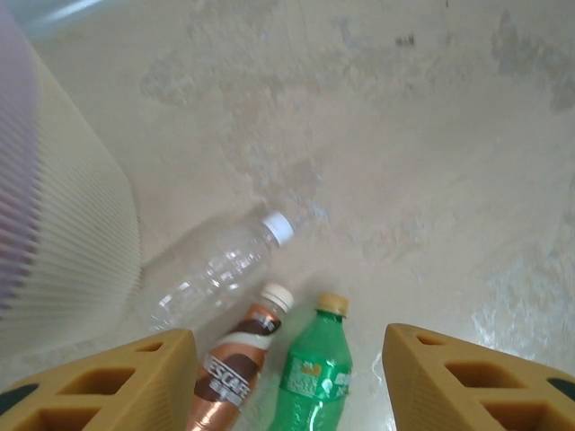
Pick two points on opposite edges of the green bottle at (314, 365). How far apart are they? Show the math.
True size ≈ 5.7 cm
Opposite edges: (286, 358), (350, 374)
Size in the image = √((350 - 286)² + (374 - 358)²) = 66 px
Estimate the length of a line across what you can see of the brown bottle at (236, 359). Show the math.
True size ≈ 4.7 cm
Opposite edges: (212, 348), (260, 370)
Size in the image = √((260 - 212)² + (370 - 348)²) = 53 px
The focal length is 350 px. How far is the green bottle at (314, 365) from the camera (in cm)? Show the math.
Depth = focal length · true size / size in the image = 350 · 5.7 / 66 = 30.2 cm
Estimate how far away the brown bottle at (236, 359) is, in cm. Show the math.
Depth = focal length · true size / size in the image = 350 · 4.7 / 53 = 31.0 cm
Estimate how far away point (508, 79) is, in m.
0.474
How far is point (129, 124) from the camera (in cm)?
42.2
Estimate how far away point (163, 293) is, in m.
0.367
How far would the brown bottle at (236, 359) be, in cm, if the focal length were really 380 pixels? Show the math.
Depth = focal length · true size / size in the image = 380 · 4.7 / 53 = 33.7 cm
